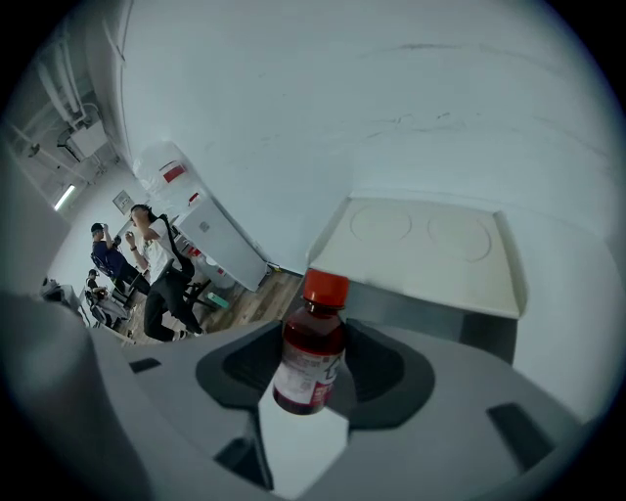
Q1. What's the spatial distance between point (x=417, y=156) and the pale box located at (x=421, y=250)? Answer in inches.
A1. 9.2 inches

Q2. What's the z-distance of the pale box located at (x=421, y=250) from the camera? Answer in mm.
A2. 129 millimeters

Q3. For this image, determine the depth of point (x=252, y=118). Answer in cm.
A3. 32.0 centimeters

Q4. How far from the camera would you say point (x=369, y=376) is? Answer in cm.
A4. 7.7 centimeters

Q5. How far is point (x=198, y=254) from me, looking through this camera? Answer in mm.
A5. 1060 millimeters

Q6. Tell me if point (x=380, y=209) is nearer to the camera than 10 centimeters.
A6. no

